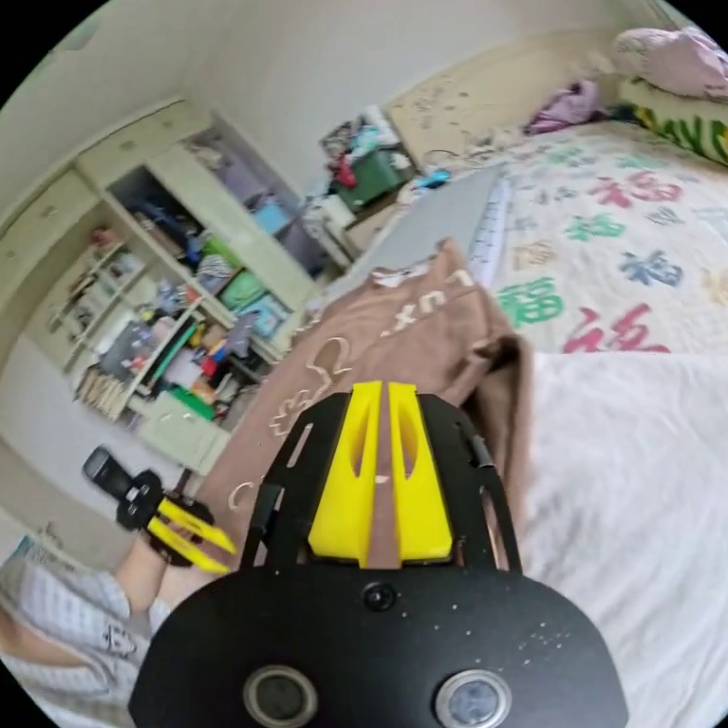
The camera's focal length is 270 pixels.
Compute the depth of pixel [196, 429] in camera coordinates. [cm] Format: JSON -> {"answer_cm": 266.4}
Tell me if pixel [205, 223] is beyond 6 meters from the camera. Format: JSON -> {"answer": false}
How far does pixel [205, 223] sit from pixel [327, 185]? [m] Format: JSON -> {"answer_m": 1.623}
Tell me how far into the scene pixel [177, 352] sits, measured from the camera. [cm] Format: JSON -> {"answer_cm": 293.7}
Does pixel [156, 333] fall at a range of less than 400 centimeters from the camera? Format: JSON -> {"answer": true}
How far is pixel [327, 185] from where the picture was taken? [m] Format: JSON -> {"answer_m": 2.669}
